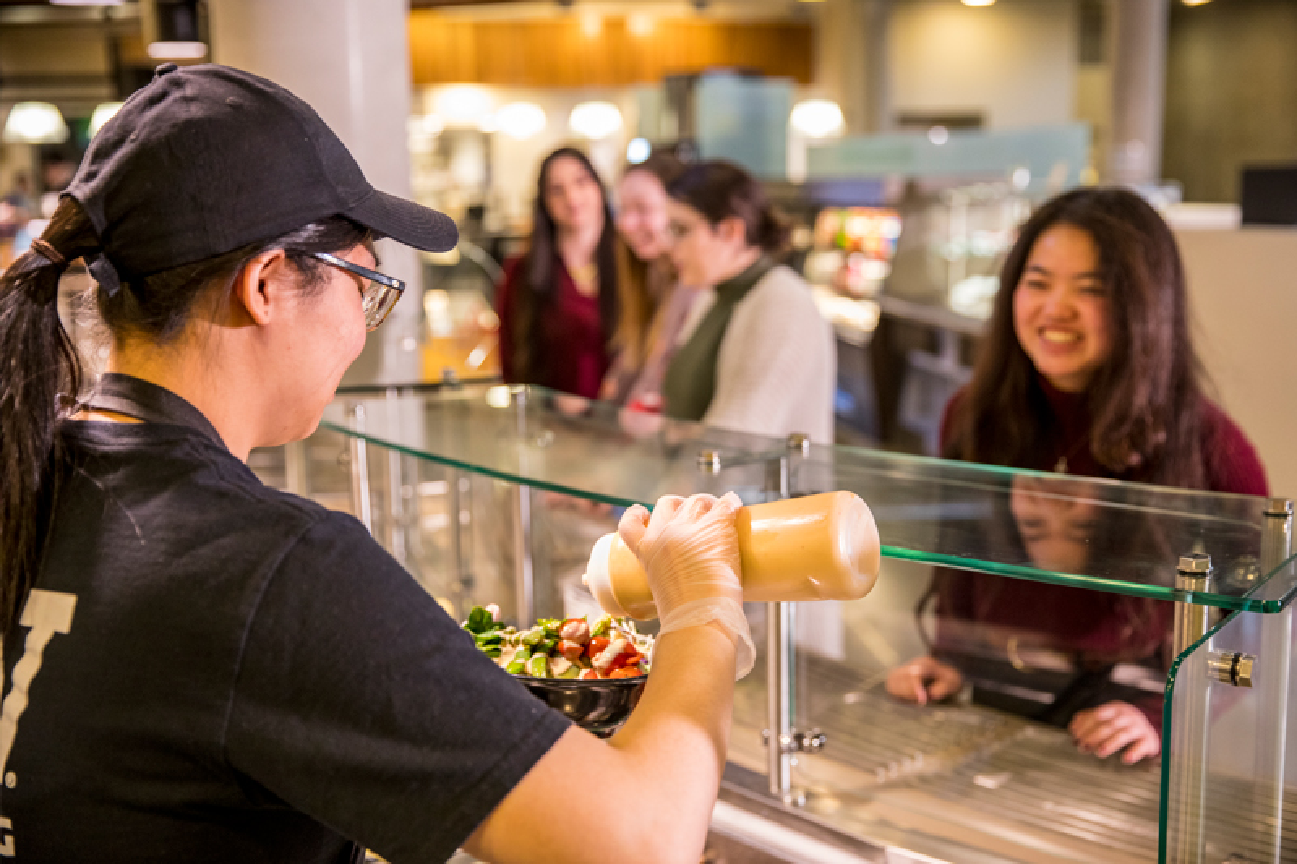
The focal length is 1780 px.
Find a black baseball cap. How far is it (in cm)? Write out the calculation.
Position in the image: (226, 174)
Edges: (80, 167), (453, 222)
Span in pixels = √((453 − 80)² + (222 − 167)²) = 377 px
Physical span ≈ 27.2 cm
Depth = focal length × physical span / span in pixels = 1780 × 27.2 / 377 = 128.4 cm
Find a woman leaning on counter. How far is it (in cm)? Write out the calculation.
Position in the image: (1083, 417)
Edges: (1059, 723), (1108, 188)
Span in pixels = √((1108 − 1059)² + (723 − 188)²) = 537 px
Physical span ≈ 69.4 cm
Depth = focal length × physical span / span in pixels = 1780 × 69.4 / 537 = 230.0 cm
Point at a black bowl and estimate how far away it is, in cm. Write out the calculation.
Position in the image: (589, 699)
Edges: (514, 676), (634, 705)
Span in pixels = √((634 − 514)² + (705 − 676)²) = 123 px
Physical span ≈ 10.5 cm
Depth = focal length × physical span / span in pixels = 1780 × 10.5 / 123 = 152.0 cm
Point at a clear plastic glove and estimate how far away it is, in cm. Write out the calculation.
Position in the image: (693, 564)
Edges: (660, 500), (746, 673)
Span in pixels = √((746 − 660)² + (673 − 500)²) = 193 px
Physical span ≈ 15.3 cm
Depth = focal length × physical span / span in pixels = 1780 × 15.3 / 193 = 141.1 cm
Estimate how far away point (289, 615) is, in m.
1.227
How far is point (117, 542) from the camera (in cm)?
128.4
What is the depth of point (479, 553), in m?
2.503
